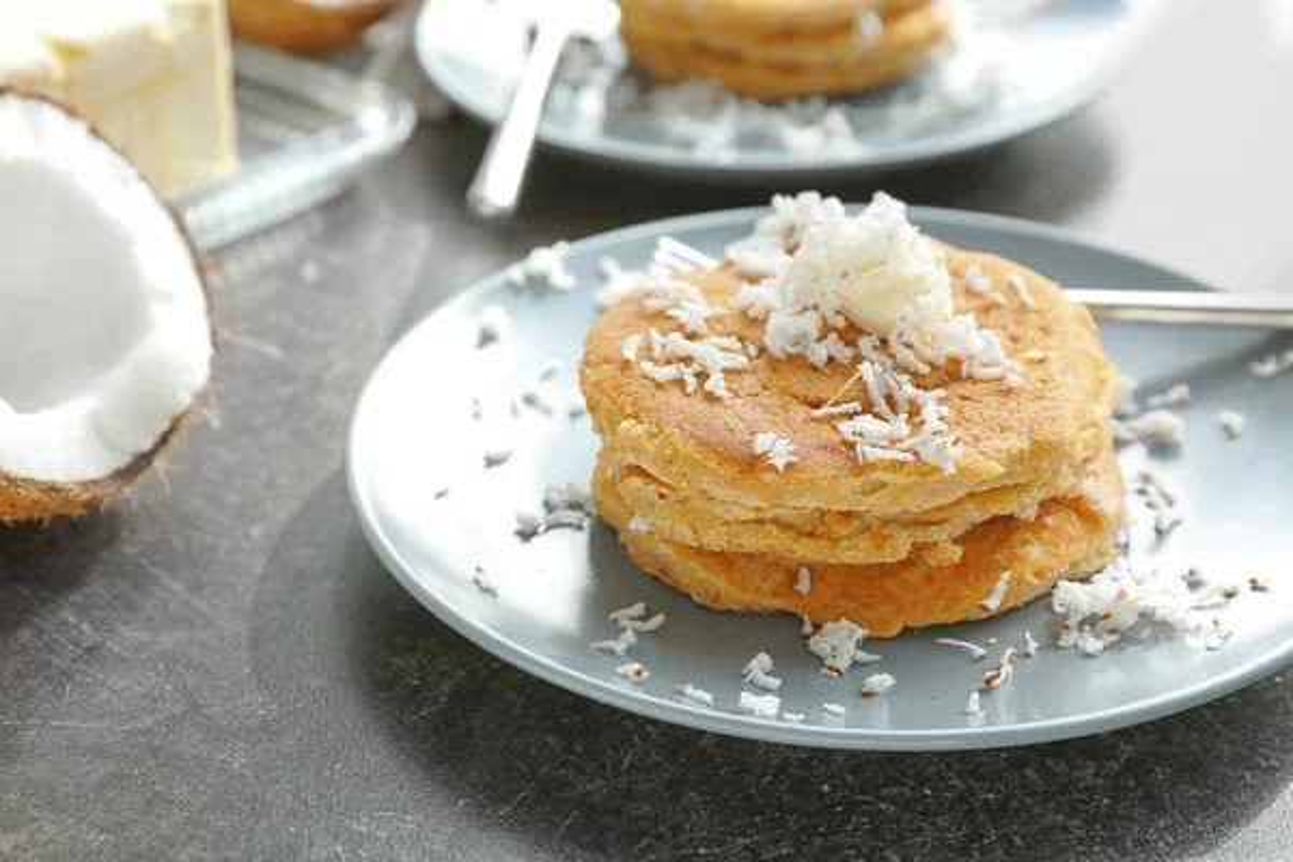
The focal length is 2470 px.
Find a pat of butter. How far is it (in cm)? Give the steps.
Position in the image: (891, 289)
Opposite edges: (841, 309), (944, 268)
Size in the image = √((944 − 841)² + (309 − 268)²) = 111 px
True size ≈ 2.4 cm
Depth = focal length × true size / size in the image = 2470 × 2.4 / 111 = 53.4 cm
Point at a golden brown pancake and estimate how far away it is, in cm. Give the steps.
Position in the image: (822, 451)
Opposite edges: (593, 421), (1110, 395)
Size in the image = √((1110 − 593)² + (421 − 395)²) = 518 px
True size ≈ 11.0 cm
Depth = focal length × true size / size in the image = 2470 × 11.0 / 518 = 52.5 cm
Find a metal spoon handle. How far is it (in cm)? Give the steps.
Position in the image: (518, 128)
Opposite edges: (483, 218), (561, 16)
Size in the image = √((561 − 483)² + (218 − 16)²) = 217 px
True size ≈ 5.5 cm
Depth = focal length × true size / size in the image = 2470 × 5.5 / 217 = 62.6 cm
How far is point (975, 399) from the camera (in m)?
0.528
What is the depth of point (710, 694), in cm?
49.6
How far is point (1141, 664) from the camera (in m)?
0.502
